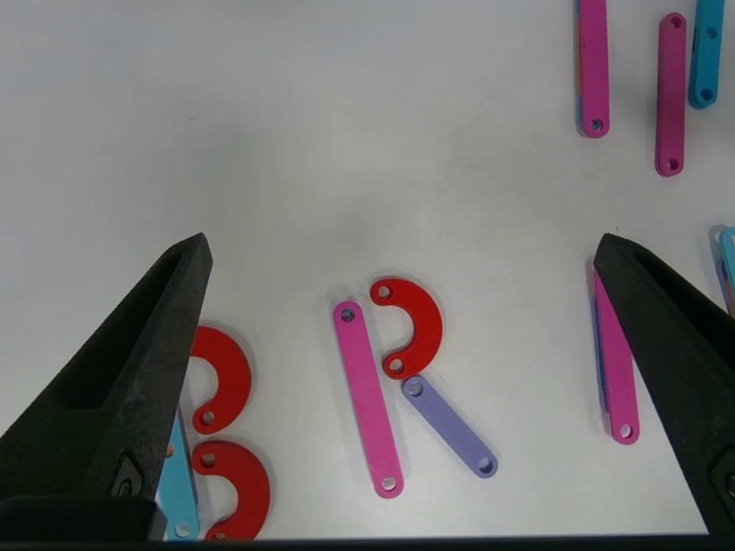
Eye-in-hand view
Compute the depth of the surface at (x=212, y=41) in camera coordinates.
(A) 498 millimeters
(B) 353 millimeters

B

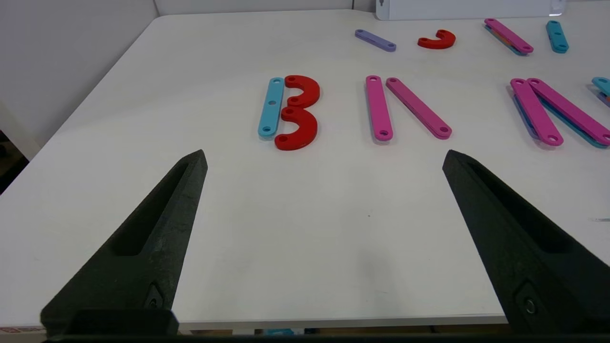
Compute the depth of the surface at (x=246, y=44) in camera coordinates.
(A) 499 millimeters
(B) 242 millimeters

A

